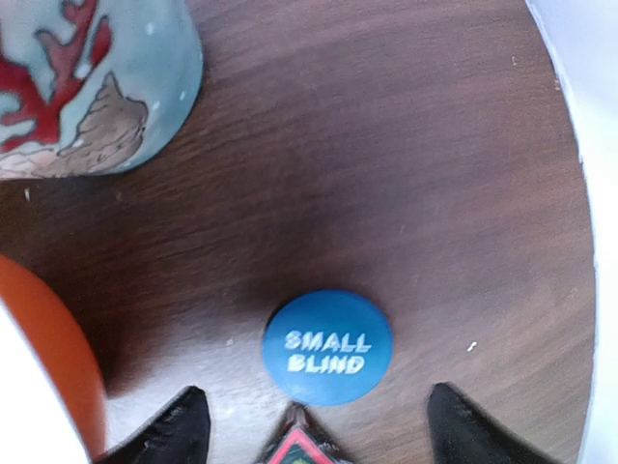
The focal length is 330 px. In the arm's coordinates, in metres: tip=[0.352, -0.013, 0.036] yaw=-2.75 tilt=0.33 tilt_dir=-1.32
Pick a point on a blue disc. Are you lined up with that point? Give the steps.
Blue disc: pixel (326, 348)
Going straight down, the gripper lands at: (315, 373)
Gap right in the image ~ 0.004 m
Gap up in the image ~ 0.010 m
Image right, in the arm's axes = (cos(yaw), sin(yaw)) = (cos(-2.75), sin(-2.75)) = (-0.924, -0.382)
Image up, in the arm's axes = (-sin(yaw), cos(yaw)) = (0.382, -0.924)
Move = gap right * image right + gap up * image up = 0.004 * (-0.924, -0.382) + 0.010 * (0.382, -0.924) = (0.000, -0.011) m
New position = tip + move = (0.352, -0.013) + (0.000, -0.011) = (0.352, -0.024) m
Length of the move = sqrt(0.000**2 + (-0.011)**2) = 0.011 m
Lined up (within 0.02 m)? 0.011 < 0.02, so yes
